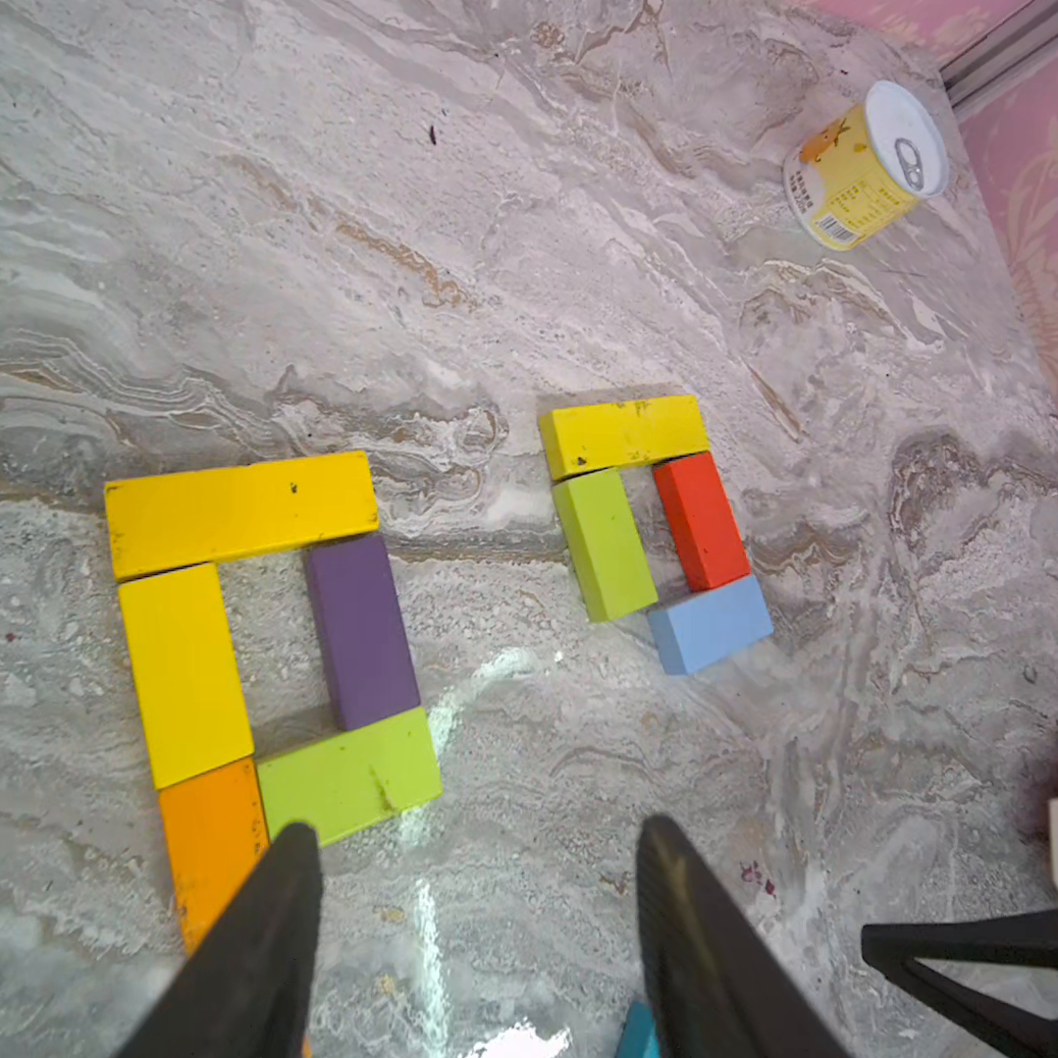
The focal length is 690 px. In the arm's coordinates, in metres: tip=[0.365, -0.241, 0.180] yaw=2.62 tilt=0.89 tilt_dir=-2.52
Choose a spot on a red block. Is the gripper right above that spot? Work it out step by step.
Red block: at (688, 479)
Where the gripper would land: (270, 769)
Error right in the picture ~ 0.188 m
Error up in the picture ~ 0.115 m
Picture right, in the arm's axes = (cos(yaw), sin(yaw)) = (cos(2.62), sin(2.62)) = (-0.867, 0.498)
Picture up, in the arm's axes = (-sin(yaw), cos(yaw)) = (-0.498, -0.867)
Move = error right * picture right + error up * picture up = 0.188 * (-0.867, 0.498) + 0.115 * (-0.498, -0.867) = (-0.220, -0.006) m
Target = tip + move = (0.365, -0.241) + (-0.220, -0.006) = (0.145, -0.247) m
Length of the move = sqrt((-0.220)**2 + (-0.006)**2) = 0.220 m
Lined up (within 0.02 m)? 0.220 >= 0.02, so no
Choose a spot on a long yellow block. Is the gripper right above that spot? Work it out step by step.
Long yellow block: at (280, 505)
Where the gripper would land: (270, 769)
Error right in the picture ~ -0.003 m
Error up in the picture ~ 0.082 m
Picture right, in the arm's axes = (cos(yaw), sin(yaw)) = (cos(2.62), sin(2.62)) = (-0.867, 0.498)
Picture up, in the arm's axes = (-sin(yaw), cos(yaw)) = (-0.498, -0.867)
Move = error right * picture right + error up * picture up = -0.003 * (-0.867, 0.498) + 0.082 * (-0.498, -0.867) = (-0.038, -0.073) m
Target = tip + move = (0.365, -0.241) + (-0.038, -0.073) = (0.327, -0.314) m
Length of the move = sqrt((-0.038)**2 + (-0.073)**2) = 0.082 m
Lined up (within 0.02 m)? 0.082 >= 0.02, so no
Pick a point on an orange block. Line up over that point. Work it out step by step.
Orange block: at (213, 806)
Where the gripper would land: (270, 769)
Error right in the picture ~ -0.016 m
Error up in the picture ~ -0.009 m
Picture right, in the arm's axes = (cos(yaw), sin(yaw)) = (cos(2.62), sin(2.62)) = (-0.867, 0.498)
Picture up, in the arm's axes = (-sin(yaw), cos(yaw)) = (-0.498, -0.867)
Move = error right * picture right + error up * picture up = -0.016 * (-0.867, 0.498) + (-0.009) * (-0.498, -0.867) = (0.018, 0.000) m
Target = tip + move = (0.365, -0.241) + (0.018, 0.000) = (0.383, -0.241) m
Length of the move = sqrt(0.018**2 + 0.000**2) = 0.018 m
Lined up to begin with (within 0.02 m)? 0.018 < 0.02, so yes
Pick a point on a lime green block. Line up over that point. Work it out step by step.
Lime green block: at (362, 776)
Where the gripper would land: (270, 769)
Error right in the picture ~ 0.031 m
Error up in the picture ~ -0.003 m
Picture right, in the arm's axes = (cos(yaw), sin(yaw)) = (cos(2.62), sin(2.62)) = (-0.867, 0.498)
Picture up, in the arm's axes = (-sin(yaw), cos(yaw)) = (-0.498, -0.867)
Move = error right * picture right + error up * picture up = 0.031 * (-0.867, 0.498) + (-0.003) * (-0.498, -0.867) = (-0.025, 0.018) m
Target = tip + move = (0.365, -0.241) + (-0.025, 0.018) = (0.340, -0.223) m
Length of the move = sqrt((-0.025)**2 + 0.018**2) = 0.031 m
Lined up to begin with (within 0.02 m)? 0.031 >= 0.02, so no
